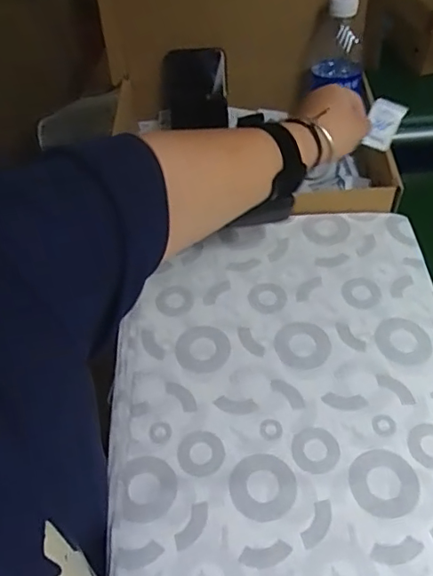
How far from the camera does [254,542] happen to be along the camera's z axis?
370mm

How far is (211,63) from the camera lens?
651 millimetres

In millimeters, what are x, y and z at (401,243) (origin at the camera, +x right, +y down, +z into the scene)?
(187, -45, 536)

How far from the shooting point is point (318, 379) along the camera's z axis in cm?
44.4

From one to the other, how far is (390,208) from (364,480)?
28.9 centimetres

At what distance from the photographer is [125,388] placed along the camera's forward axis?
447 millimetres

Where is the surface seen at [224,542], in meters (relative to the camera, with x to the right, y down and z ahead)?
(0.005, 0.176, 0.370)

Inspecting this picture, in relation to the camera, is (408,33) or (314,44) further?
(408,33)

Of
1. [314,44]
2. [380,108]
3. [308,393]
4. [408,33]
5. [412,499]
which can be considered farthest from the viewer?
[408,33]

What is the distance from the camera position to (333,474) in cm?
39.9

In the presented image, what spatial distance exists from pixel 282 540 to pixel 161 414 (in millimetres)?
129

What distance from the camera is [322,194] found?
1.788 ft

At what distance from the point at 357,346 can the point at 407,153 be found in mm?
498

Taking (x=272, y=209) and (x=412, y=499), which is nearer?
(x=412, y=499)

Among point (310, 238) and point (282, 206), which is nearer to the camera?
point (282, 206)

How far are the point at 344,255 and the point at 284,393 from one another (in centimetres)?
16.4

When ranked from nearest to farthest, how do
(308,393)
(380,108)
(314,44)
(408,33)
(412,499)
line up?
(412,499) < (308,393) < (380,108) < (314,44) < (408,33)

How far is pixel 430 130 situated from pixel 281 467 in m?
0.66

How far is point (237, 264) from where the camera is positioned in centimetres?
52.2

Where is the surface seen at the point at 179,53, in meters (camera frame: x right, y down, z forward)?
(-0.046, -0.289, 0.645)

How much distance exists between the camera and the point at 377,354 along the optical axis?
45.5 cm

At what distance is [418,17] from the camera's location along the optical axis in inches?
32.55

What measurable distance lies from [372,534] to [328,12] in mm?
549
